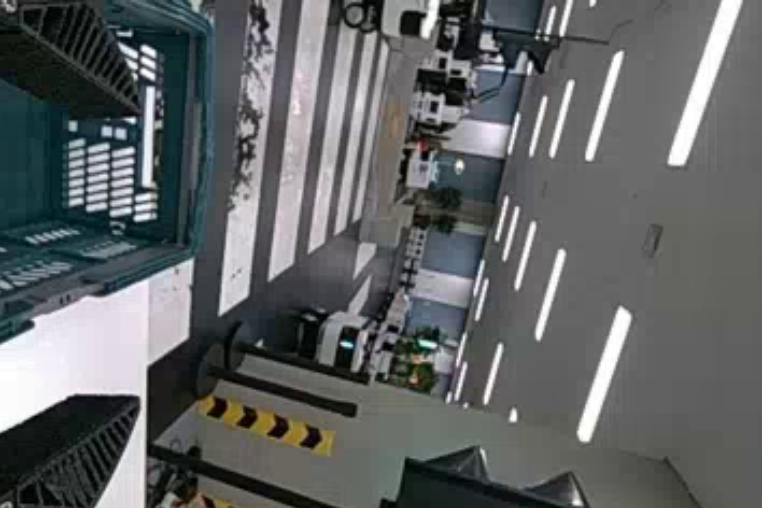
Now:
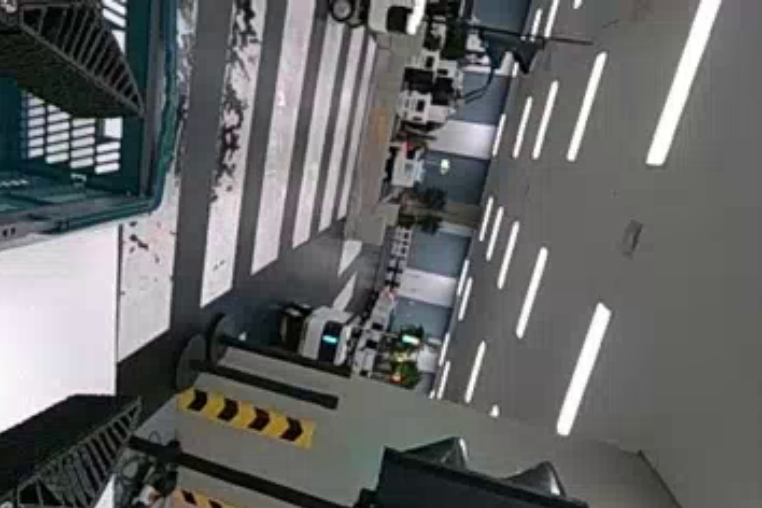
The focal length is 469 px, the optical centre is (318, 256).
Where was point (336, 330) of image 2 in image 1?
[352, 334]
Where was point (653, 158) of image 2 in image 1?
[674, 159]
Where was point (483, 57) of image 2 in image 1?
[497, 56]
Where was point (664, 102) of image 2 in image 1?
[685, 101]
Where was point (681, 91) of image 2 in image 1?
[703, 90]
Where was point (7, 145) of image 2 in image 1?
[50, 193]
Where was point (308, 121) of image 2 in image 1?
[323, 126]
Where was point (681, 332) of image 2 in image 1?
[706, 337]
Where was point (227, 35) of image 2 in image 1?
[242, 46]
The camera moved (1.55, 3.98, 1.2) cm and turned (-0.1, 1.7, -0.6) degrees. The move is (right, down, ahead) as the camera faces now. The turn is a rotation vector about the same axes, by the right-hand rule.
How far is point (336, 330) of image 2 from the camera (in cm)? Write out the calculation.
In image 1: (352, 334)
Lens distortion: small
Without the rotation = (352, 334) rotated by (0.1, -1.7, 0.6) degrees = (337, 333)
Parallax in y = 333 - 330 = 3 px, too small to triangulate
Depth ≈ 423.0 cm
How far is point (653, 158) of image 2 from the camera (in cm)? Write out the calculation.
In image 1: (674, 159)
Lens distortion: small
Without the rotation = (674, 159) rotated by (0.1, -1.7, 0.6) degrees = (654, 164)
Parallax in y = 164 - 158 = 6 px, too small to triangulate
Depth ≈ 352.3 cm
